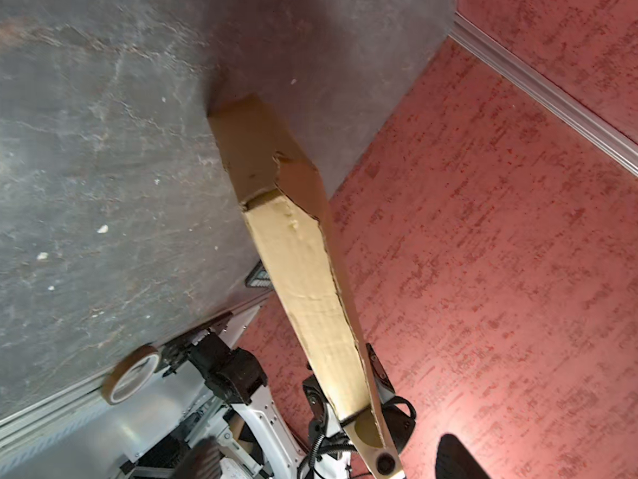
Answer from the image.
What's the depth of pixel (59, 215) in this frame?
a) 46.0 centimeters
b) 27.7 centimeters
b
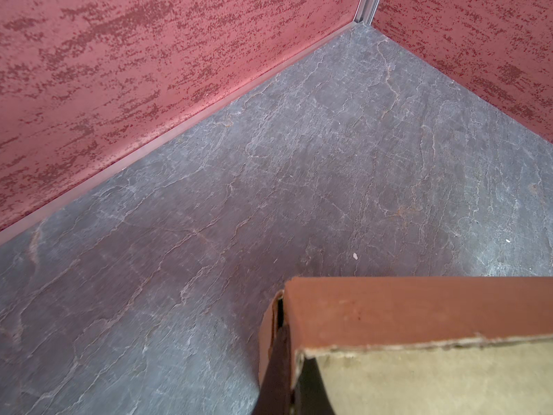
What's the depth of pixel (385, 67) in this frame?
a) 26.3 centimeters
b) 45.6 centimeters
b
